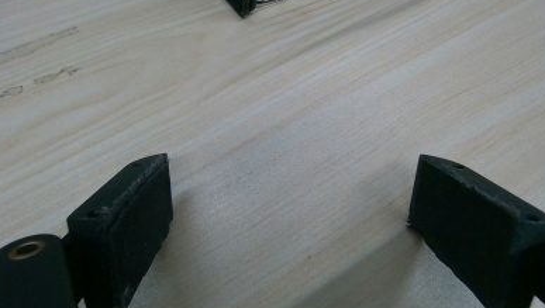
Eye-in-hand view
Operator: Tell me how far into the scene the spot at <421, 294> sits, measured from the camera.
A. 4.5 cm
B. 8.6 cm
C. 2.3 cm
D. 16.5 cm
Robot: B
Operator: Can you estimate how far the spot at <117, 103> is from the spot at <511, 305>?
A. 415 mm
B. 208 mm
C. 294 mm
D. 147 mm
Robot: D
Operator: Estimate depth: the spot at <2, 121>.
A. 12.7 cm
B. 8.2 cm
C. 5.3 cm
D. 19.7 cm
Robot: A
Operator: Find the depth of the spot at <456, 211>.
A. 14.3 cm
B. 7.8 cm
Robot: B
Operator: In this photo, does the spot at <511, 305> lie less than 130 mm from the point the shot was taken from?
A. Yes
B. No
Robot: A
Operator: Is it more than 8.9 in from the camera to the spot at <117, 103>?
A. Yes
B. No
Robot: B
